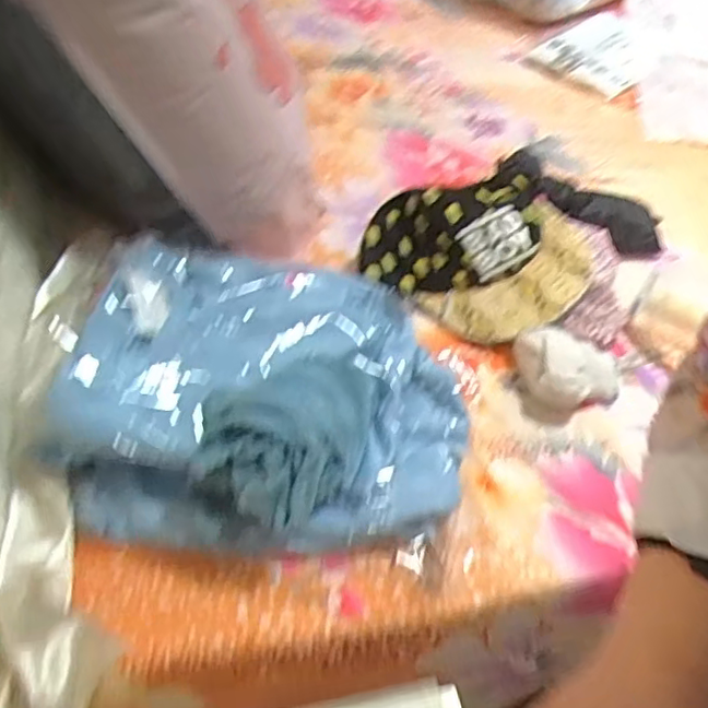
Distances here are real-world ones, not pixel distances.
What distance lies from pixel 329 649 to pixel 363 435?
0.558 ft

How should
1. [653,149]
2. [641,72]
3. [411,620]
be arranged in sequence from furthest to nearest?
[641,72] > [653,149] > [411,620]

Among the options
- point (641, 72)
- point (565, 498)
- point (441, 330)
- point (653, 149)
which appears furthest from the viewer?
point (641, 72)

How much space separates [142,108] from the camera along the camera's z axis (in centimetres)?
66.5

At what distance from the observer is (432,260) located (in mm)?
786

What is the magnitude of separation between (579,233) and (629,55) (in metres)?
0.741

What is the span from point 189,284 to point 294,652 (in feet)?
1.179

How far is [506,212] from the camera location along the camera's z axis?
30.35 inches

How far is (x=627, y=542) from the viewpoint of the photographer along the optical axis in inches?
23.32

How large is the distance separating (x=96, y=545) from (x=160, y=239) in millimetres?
317

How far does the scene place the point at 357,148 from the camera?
40.59 inches

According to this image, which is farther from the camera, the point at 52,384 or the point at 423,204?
the point at 423,204

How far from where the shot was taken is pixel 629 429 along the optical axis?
26.58 inches

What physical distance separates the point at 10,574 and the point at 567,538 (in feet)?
1.435

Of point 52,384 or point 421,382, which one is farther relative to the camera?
point 421,382

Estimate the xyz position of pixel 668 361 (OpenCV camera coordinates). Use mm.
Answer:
(344, 8, 759)

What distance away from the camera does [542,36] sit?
1.375 metres

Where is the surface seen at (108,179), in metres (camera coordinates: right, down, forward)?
(-0.267, -0.190, 0.756)

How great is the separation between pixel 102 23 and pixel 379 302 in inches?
14.11

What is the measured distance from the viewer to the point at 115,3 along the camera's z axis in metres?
0.603

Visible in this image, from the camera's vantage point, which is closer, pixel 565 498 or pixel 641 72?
pixel 565 498

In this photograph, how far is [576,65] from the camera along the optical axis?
4.269 ft

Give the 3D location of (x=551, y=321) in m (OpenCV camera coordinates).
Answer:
(0.209, -0.034, 0.734)
